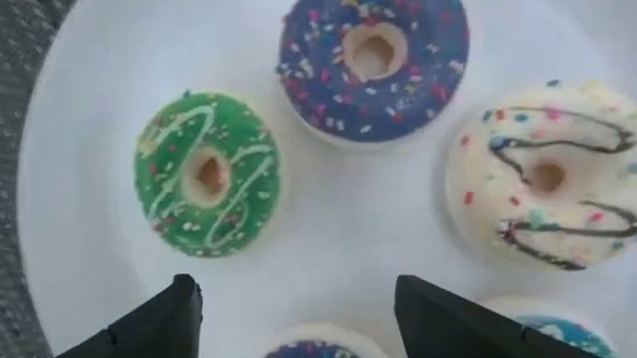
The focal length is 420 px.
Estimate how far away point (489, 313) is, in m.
0.082
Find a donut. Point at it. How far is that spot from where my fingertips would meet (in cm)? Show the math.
Where the fingertips would meet: at (302, 291), depth ≈ 10.9 cm
Donut: at (374, 55), depth ≈ 10.5 cm
Ahead = object depth − fingertip depth = 10.5 − 10.9 = -0.4 cm
Right of the fingertips ≈ 1.8 cm
Down from the fingertips ≈ -6.0 cm
Distance = √(ahead² + right² + down²) = √((-0.4)² + 1.8² + (-6.0)²) = 6.3 cm
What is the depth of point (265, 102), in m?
0.128
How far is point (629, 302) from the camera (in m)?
0.109
